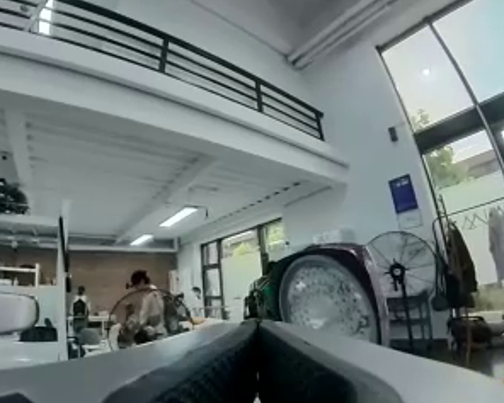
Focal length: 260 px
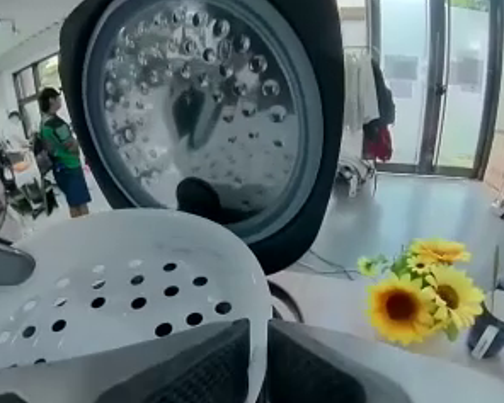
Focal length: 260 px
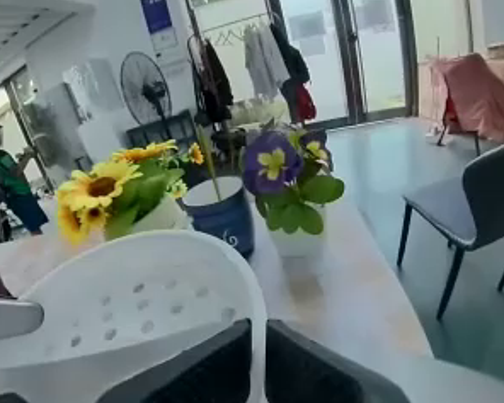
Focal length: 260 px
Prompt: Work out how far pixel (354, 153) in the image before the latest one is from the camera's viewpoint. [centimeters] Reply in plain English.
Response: Looking through the camera, pixel (354, 153) in the image before the latest one is about 303cm away.

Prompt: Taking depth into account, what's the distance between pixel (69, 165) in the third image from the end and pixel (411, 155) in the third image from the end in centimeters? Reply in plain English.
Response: Going straight from pixel (69, 165) in the third image from the end to pixel (411, 155) in the third image from the end covers 430cm.

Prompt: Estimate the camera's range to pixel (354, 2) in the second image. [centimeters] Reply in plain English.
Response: The range from the camera to pixel (354, 2) in the second image is 242cm.

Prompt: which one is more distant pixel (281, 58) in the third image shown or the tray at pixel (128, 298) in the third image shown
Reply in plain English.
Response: Of the pair pixel (281, 58) in the third image shown and the tray at pixel (128, 298) in the third image shown, the one farther out is pixel (281, 58) in the third image shown.

